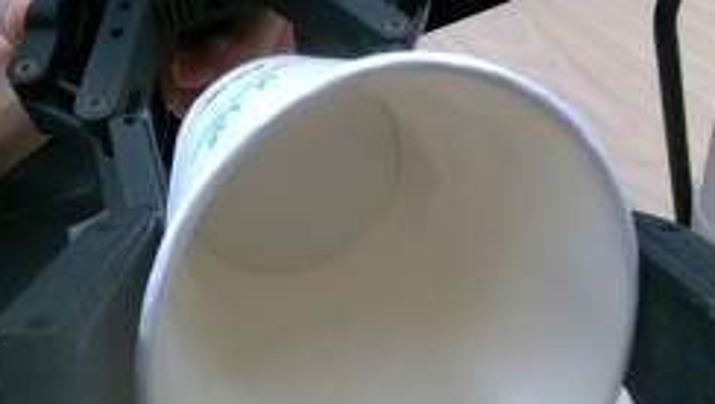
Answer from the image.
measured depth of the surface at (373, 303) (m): 0.13
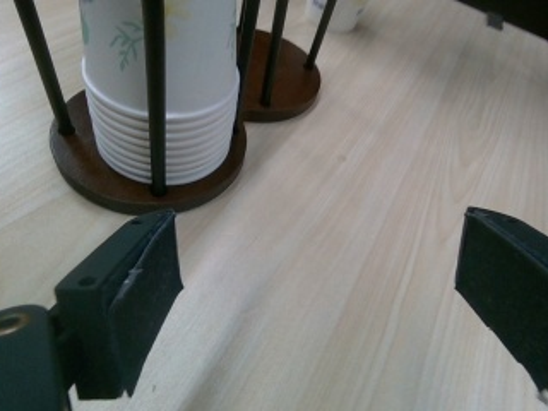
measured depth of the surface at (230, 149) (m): 0.22
